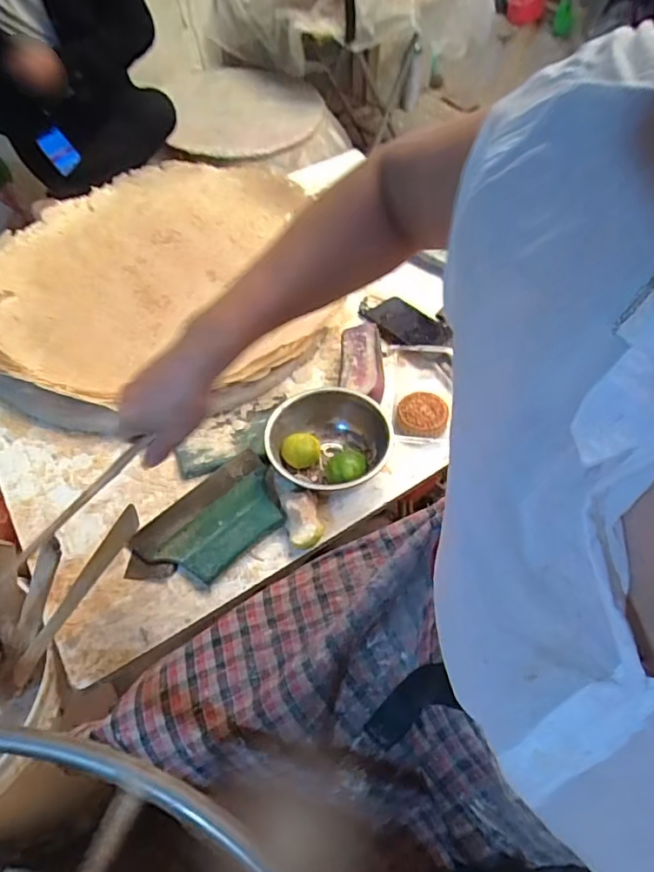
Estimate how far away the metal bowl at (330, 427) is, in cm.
73.9
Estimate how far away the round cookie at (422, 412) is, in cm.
77.6
